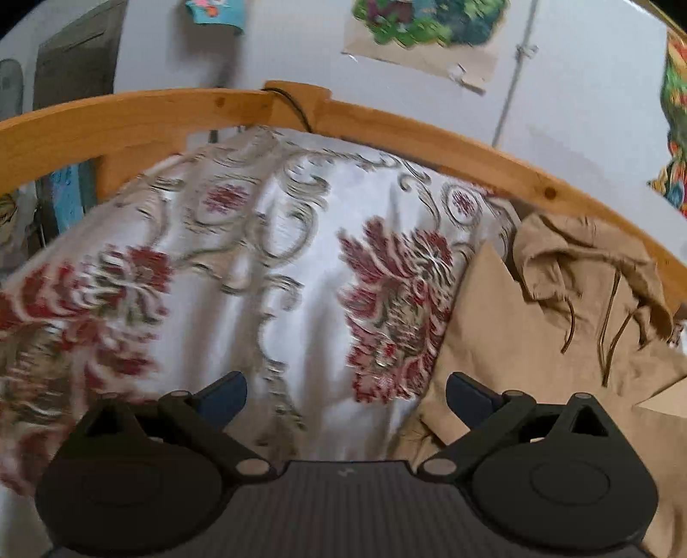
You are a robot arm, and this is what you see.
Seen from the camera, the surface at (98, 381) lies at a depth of 10.9 centimeters.
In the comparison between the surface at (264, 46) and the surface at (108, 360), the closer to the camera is the surface at (108, 360).
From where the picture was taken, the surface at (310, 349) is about 19.4 centimeters away.
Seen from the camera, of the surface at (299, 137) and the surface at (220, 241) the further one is the surface at (299, 137).
